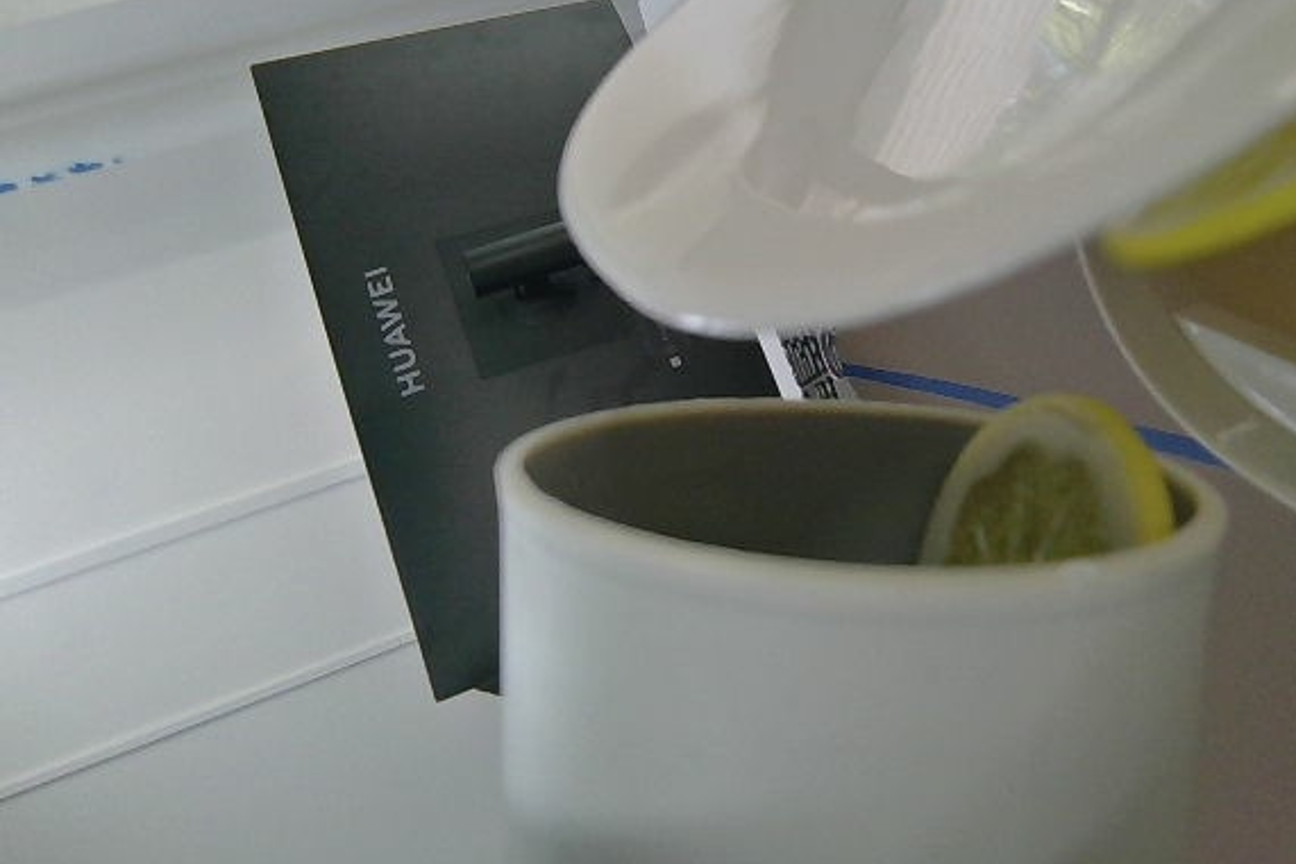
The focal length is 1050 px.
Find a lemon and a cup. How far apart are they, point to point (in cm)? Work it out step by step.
Lemon: pixel (1056, 477), depth ≈ 13.6 cm
Cup: pixel (754, 701), depth ≈ 8.3 cm
Offset across the image ≈ 4.2 cm
Depth offset = 13.6 − 8.3 = 5.3 cm
Distance = √(offset across the image² + depth offset²) = √(4.2² + 5.3²) = 6.8 cm
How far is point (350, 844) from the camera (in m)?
2.539
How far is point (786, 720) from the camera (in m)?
0.082
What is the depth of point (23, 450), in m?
2.323
